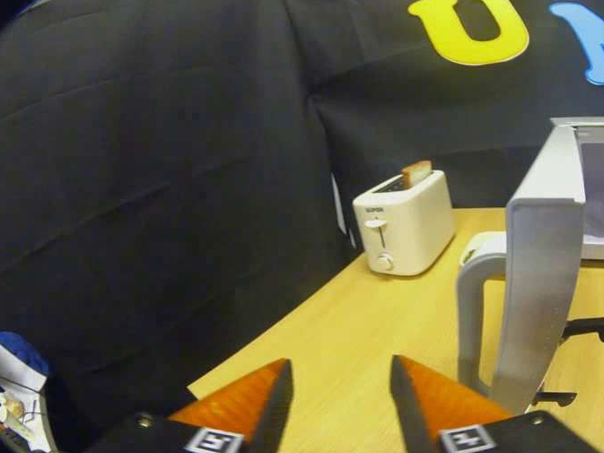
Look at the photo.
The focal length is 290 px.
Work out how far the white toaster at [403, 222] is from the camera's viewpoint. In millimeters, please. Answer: ~457 mm
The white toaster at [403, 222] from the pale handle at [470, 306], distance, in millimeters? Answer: ~327 mm
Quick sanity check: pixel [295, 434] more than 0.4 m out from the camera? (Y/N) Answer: N
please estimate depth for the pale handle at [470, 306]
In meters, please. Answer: ~0.144 m
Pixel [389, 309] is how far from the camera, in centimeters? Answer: ~41.9 cm
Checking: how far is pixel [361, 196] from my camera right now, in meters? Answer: ~0.511 m
